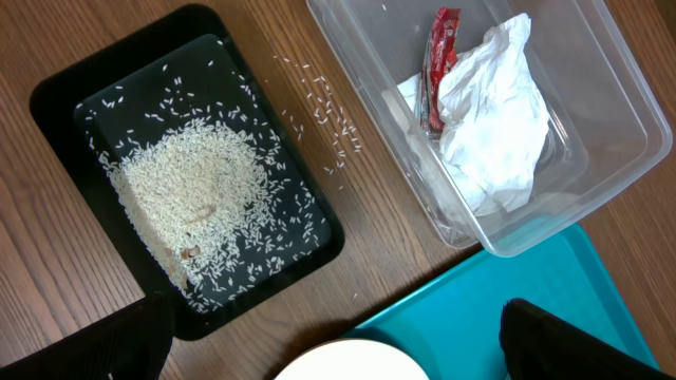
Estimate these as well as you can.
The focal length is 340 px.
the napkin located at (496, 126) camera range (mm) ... 327
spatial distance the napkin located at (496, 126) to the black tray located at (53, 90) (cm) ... 41.1
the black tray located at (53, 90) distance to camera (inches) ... 12.1
